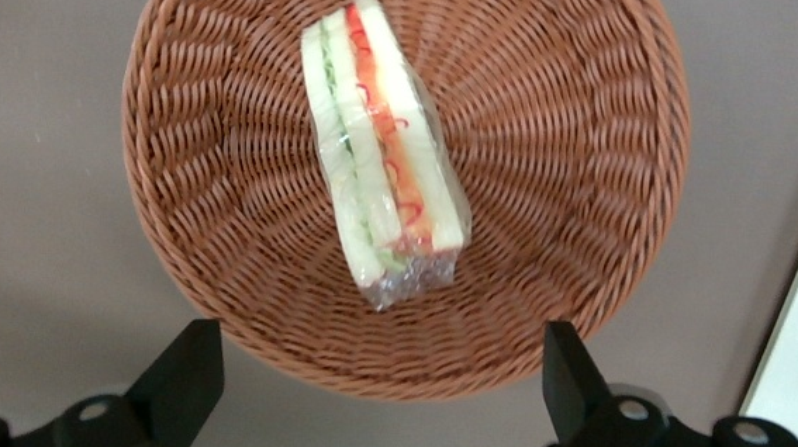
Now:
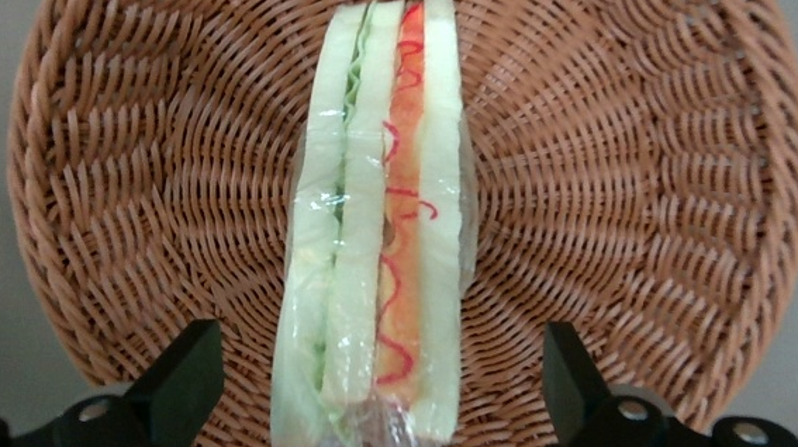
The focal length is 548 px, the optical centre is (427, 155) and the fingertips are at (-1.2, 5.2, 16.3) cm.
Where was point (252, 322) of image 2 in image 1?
[340, 277]
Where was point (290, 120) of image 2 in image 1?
[304, 120]
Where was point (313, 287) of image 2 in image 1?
[347, 190]
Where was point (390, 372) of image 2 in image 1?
[410, 217]
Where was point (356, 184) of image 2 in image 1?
[352, 125]
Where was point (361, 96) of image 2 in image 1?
[336, 76]
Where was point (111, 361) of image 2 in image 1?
[255, 330]
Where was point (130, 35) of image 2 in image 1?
[181, 107]
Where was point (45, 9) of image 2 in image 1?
[126, 108]
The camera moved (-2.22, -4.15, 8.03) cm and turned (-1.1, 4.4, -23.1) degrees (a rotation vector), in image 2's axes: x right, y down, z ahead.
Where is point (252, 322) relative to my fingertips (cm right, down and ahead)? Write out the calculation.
In image 1: (340, 277)
Lens distortion: small
Without the rotation = (340, 277) rotated by (1.1, -4.4, 23.1) degrees = (258, 215)
Disparity in y = 215 - 322 = -107 px
Pixels from centre = 215 - 155 = 60 px
Depth = (focal length × move down - pixels from centre × move ahead) / disparity = (548 × (-4.15) - 60 × 8.03) / (-107) = (-2274.2 - 481.8) / (-107) = -2756 / (-107) = 25.8 cm
Right of the camera = (x - centre x) × depth / focal length = (252 - 427) × 25.8 / 548 = -8.2 cm
Down from the camera = (y - centre y) × depth / focal length = (322 - 155) × 25.8 / 548 = 7.9 cm
Offset = (right, down, depth) - fingertips = (-8.2, 7.9, 25.8) - (-1.2, 5.2, 16.3) = (-7.0, 2.7, 9.5) cm
Between the fingers? no
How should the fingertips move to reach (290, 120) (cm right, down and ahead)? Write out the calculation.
In image 1: (304, 120)
Lens distortion: small
Without the rotation = (304, 120) rotated by (1.1, -4.4, 23.1) degrees = (286, 54)
Disparity in y = 54 - 120 = -66 px
Pixels from centre = 54 - 155 = -101 px
Depth = (focal length × move down - pixels from centre × move ahead) / disparity = (548 × (-4.15) - (-101) × 8.03) / (-66) = (-2274.2 - (-811.03)) / (-66) = -1463.17 / (-66) = 22.2 cm
Right of the camera = (x - centre x) × depth / focal length = (290 - 427) × 22.2 / 548 = -5.5 cm
Down from the camera = (y - centre y) × depth / focal length = (120 - 155) × 22.2 / 548 = -1.4 cm
Offset = (right, down, depth) - fingertips = (-5.5, -1.4, 22.2) - (-1.2, 5.2, 16.3) = (-4.3, -6.6, 5.9) cm
Between the fingers? no
